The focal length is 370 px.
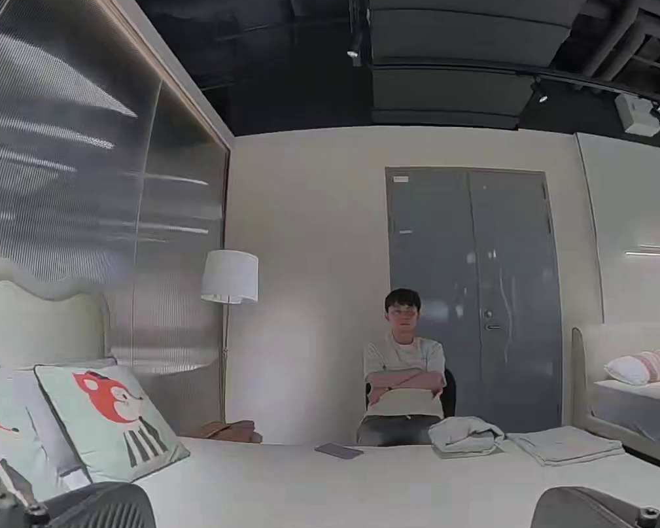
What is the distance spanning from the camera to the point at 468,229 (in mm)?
2890

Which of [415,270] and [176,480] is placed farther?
[415,270]

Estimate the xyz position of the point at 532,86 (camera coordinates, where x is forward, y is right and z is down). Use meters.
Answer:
(2.204, 1.392, -1.301)

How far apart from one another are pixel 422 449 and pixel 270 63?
3.642 metres

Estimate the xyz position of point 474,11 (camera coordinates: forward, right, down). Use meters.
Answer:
(1.812, 0.826, -1.548)

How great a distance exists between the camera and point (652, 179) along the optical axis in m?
2.769

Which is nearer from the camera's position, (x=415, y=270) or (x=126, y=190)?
(x=126, y=190)

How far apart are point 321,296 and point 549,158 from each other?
7.871 ft

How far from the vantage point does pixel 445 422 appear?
1.121m

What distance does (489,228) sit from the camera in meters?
2.875

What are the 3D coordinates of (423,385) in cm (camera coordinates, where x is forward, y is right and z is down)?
(167.1, 44.8, 57.7)

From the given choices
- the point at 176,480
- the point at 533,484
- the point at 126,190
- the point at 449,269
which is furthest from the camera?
the point at 449,269

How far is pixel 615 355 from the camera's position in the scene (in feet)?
7.510

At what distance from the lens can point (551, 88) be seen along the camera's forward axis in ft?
10.178

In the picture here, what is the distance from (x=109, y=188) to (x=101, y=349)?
789mm

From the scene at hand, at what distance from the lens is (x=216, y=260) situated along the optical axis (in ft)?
7.284

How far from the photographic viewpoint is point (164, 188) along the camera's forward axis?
2184 millimetres

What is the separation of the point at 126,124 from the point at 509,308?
2.928 m

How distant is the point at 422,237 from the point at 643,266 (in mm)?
2151

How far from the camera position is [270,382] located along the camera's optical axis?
272.5 cm

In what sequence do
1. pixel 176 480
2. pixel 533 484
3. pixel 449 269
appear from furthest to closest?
pixel 449 269, pixel 176 480, pixel 533 484

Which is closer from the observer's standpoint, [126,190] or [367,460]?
[367,460]

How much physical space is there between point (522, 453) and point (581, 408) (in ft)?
6.693
